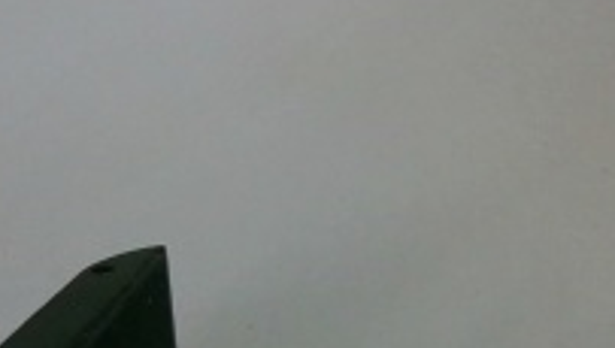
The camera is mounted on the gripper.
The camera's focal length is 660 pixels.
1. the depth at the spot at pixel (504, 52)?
Estimated at 25.3 cm.
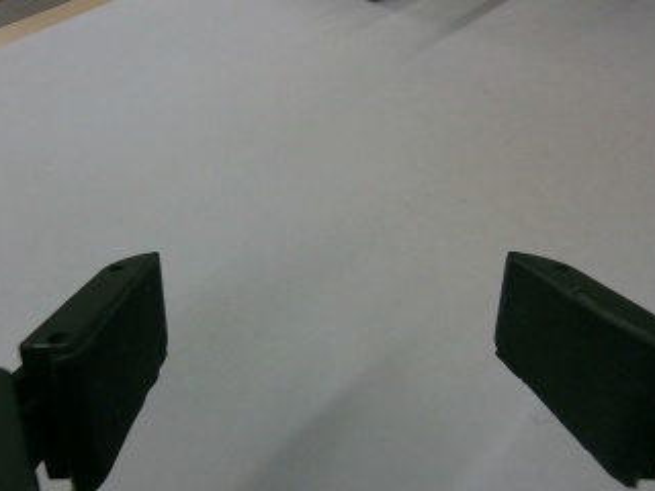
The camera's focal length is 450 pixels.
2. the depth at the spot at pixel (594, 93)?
Estimated at 27.0 cm.
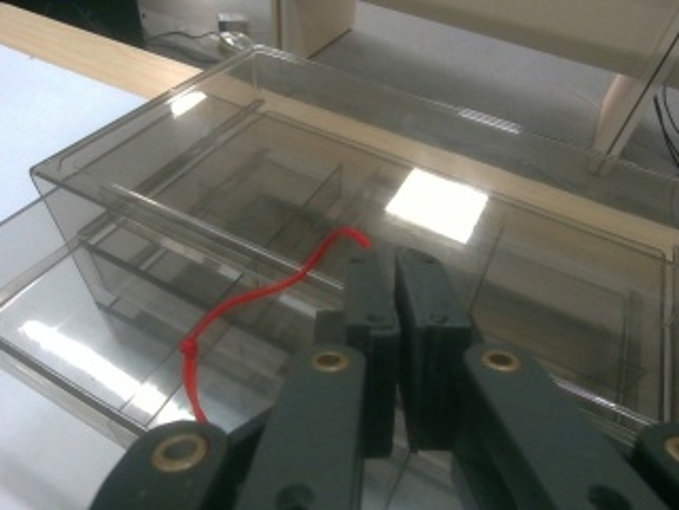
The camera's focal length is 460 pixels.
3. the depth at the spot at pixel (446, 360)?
Estimated at 7.4 cm.
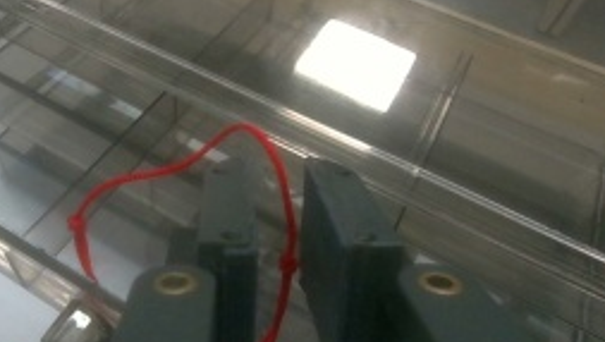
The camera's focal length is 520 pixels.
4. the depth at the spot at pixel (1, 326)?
Estimated at 18.0 cm.
